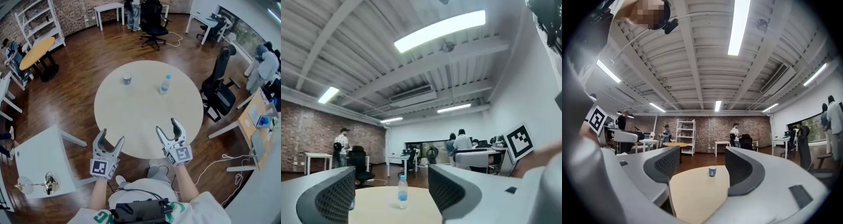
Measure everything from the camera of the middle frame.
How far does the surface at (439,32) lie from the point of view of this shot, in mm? About 1084 millimeters
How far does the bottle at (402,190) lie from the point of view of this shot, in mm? About 521 millimeters
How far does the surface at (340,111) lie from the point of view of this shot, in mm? About 3394 millimeters
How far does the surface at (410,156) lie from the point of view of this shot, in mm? About 3542 millimeters
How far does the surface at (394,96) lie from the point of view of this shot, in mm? About 3371 millimeters
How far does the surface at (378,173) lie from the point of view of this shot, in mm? About 3430 millimeters
